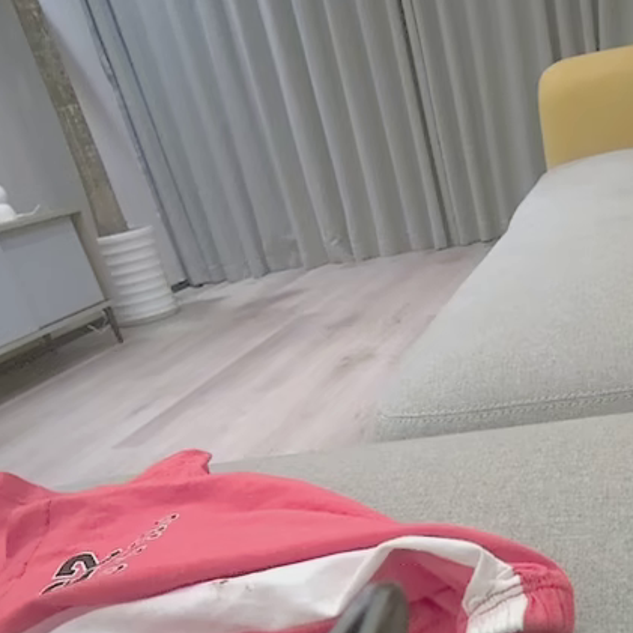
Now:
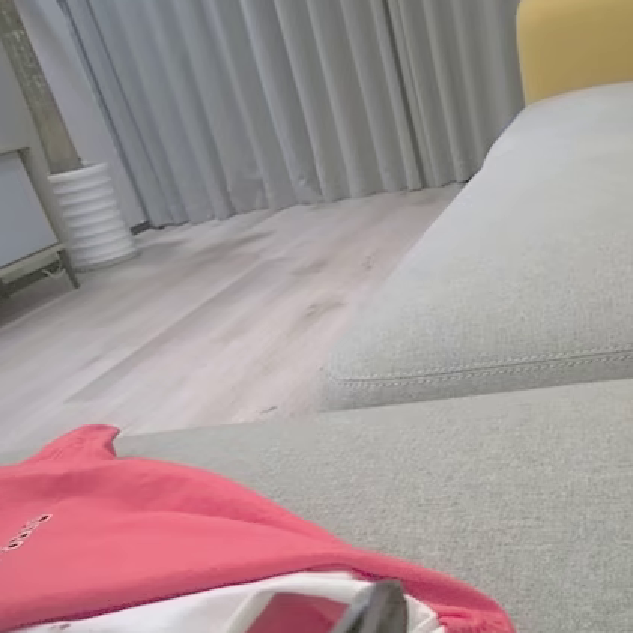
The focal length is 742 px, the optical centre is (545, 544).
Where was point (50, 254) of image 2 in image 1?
[96, 311]
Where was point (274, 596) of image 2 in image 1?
[391, 551]
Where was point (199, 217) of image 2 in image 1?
[236, 275]
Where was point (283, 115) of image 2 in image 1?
[317, 180]
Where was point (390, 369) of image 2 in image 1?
[436, 406]
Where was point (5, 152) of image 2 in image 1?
[58, 216]
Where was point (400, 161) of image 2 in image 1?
[427, 222]
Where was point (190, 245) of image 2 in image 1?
[227, 302]
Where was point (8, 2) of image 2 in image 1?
[64, 79]
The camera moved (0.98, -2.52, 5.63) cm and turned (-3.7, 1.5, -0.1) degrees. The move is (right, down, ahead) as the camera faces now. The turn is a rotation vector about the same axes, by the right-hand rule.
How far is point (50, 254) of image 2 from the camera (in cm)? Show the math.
Same point in image 1: (96, 311)
Lens distortion: too large to triangulate
Depth by eye ≈ 258.6 cm
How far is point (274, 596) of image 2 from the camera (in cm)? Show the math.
Same point in image 1: (391, 551)
Lens distortion: small
Corrected for the turn = (391, 551) rotated by (3.7, -1.5, 0.1) degrees = (370, 503)
Disparity in x = 370 - 274 = 96 px
Pixels from centre = 370 - 545 = -175 px
Depth = (focal length * move right - pixels from centre * move ahead) / disparity = (742 * 0.98 - (-175) * 5.63) / 96 = (727.16 - (-985.25)) / 96 = 1712.41 / 96 = 17.8 cm
